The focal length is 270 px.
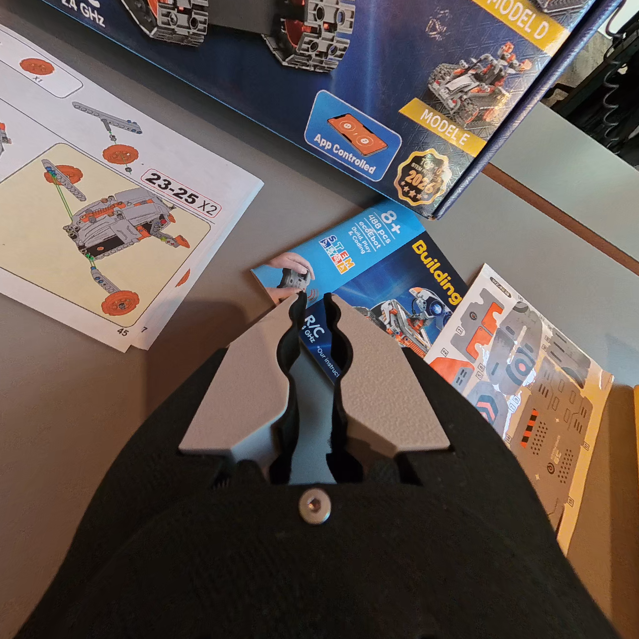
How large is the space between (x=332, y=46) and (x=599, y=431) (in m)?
0.289

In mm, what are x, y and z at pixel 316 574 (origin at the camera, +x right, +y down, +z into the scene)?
(-1, 40, 42)

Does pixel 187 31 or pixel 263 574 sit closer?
pixel 263 574

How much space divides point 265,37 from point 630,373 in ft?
1.122

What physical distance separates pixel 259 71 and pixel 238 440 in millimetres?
180

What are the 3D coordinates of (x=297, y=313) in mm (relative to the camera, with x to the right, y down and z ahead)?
(-10, -3, 121)

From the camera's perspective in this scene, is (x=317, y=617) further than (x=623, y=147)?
No

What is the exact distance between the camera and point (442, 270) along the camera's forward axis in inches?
7.55

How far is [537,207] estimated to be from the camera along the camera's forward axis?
252 mm

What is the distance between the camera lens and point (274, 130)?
0.161 meters

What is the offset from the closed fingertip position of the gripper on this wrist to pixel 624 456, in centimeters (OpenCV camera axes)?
(21.4, 10.9, 3.4)

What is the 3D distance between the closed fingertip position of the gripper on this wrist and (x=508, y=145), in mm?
278

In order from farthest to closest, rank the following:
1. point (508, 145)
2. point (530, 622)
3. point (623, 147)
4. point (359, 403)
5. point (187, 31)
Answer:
point (623, 147)
point (508, 145)
point (187, 31)
point (359, 403)
point (530, 622)

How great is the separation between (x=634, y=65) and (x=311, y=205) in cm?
172.9

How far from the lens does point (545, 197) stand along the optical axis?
259 millimetres

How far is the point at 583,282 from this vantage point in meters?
0.235

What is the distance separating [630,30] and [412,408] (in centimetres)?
194.4

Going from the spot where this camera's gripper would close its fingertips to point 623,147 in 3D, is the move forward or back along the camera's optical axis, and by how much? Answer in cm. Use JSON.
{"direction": "forward", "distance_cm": 112.4}

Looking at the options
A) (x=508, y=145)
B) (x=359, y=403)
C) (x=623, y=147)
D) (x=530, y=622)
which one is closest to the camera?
(x=530, y=622)

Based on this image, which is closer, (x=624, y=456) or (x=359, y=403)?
(x=359, y=403)

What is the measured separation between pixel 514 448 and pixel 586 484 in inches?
2.32

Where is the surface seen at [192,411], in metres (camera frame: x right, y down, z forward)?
(-0.035, 0.025, 0.073)

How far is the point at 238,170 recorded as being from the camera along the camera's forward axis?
0.172 metres

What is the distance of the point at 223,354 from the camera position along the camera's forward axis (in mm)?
92

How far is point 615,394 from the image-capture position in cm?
20.4

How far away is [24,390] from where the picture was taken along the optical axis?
11.2 cm

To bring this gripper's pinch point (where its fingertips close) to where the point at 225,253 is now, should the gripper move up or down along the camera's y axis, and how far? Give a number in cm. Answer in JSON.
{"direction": "up", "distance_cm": 2.5}
